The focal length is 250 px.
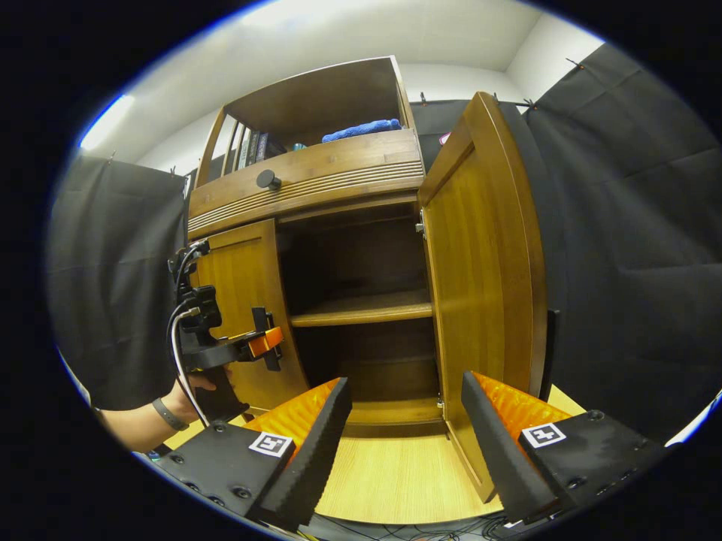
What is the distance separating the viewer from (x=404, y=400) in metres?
0.415

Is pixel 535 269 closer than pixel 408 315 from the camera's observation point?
Yes

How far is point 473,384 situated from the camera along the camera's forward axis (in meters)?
0.108

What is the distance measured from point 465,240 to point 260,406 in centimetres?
58.8

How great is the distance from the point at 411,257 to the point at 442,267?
382 millimetres

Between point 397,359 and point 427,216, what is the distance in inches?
20.21

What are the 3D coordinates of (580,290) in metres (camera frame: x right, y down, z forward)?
(0.761, 0.075, 0.577)

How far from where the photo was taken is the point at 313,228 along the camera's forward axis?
525mm

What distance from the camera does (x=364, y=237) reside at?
2.123ft

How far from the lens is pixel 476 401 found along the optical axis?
9.4 centimetres

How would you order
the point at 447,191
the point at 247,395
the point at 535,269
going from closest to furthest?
the point at 535,269 < the point at 447,191 < the point at 247,395

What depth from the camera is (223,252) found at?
421mm

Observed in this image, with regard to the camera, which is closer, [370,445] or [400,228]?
[370,445]

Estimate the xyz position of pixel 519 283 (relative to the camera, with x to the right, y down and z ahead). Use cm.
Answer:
(7.1, 0.6, 9.1)

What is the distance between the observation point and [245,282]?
1.367 feet

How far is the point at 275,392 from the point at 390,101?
92.7 cm

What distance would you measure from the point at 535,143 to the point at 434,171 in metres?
0.871

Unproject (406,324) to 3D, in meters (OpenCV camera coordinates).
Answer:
(0.121, 0.169, 0.631)

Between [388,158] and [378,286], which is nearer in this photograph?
[388,158]

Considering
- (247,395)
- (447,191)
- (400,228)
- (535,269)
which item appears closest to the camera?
(535,269)

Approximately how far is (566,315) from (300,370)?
902 millimetres

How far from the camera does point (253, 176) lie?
40.4 centimetres

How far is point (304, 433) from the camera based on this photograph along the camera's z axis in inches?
3.00
